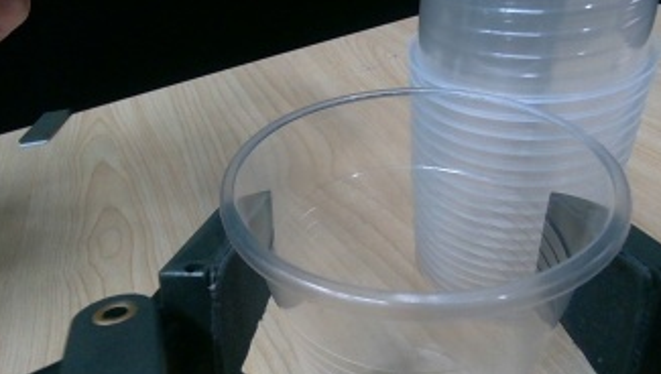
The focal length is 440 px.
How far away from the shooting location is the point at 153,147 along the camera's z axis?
307 millimetres

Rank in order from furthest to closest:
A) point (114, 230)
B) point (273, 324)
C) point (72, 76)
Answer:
point (72, 76) > point (114, 230) > point (273, 324)

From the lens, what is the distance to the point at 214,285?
0.066 metres

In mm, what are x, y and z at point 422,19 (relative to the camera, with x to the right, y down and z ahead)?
(27, -49, 129)

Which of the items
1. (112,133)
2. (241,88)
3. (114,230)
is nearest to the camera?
(114,230)

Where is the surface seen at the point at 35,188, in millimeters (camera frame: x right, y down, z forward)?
(-182, 1, 287)

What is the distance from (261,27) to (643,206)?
42.1cm

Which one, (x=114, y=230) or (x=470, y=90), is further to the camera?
(x=114, y=230)

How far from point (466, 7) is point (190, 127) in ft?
0.830

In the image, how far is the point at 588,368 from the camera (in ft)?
0.458

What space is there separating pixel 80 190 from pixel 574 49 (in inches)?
10.84

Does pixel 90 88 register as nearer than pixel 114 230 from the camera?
No

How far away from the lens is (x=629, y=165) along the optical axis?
21.8 cm

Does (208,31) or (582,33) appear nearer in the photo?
(582,33)

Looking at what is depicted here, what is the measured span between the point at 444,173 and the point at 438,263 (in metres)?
0.043

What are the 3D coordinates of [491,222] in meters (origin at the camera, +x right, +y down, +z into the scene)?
(0.044, 0.010, 0.118)

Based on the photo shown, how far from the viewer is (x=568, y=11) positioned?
9.6 centimetres

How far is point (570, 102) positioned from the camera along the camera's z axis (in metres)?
0.105

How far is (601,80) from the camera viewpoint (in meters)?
0.103

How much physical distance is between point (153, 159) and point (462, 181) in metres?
0.232

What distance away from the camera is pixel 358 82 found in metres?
0.343

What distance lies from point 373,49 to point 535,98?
0.301 meters

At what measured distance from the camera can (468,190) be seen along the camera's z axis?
0.117m
